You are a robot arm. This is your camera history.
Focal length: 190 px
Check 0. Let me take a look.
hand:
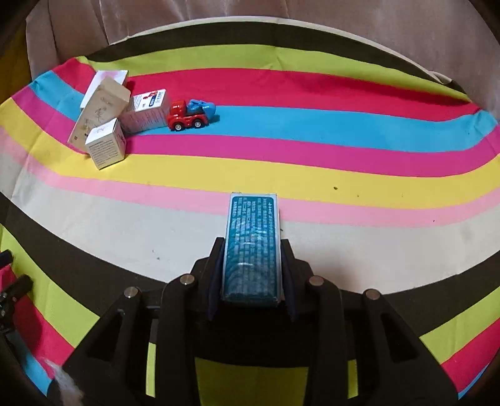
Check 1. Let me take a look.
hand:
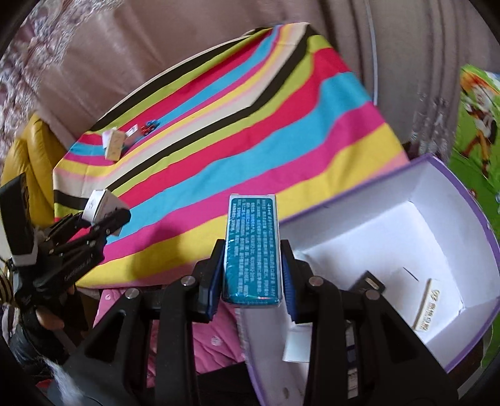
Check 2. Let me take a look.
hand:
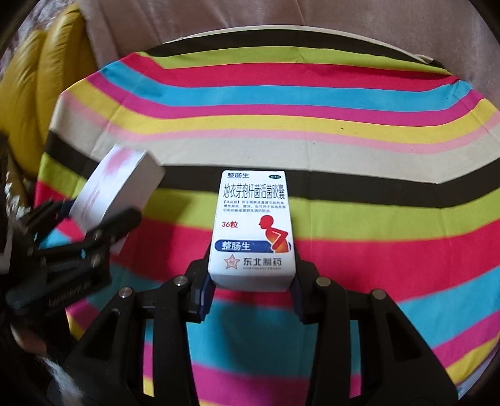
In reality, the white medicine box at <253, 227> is 0.04 m wide.
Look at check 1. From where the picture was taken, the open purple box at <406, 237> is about 0.22 m away.
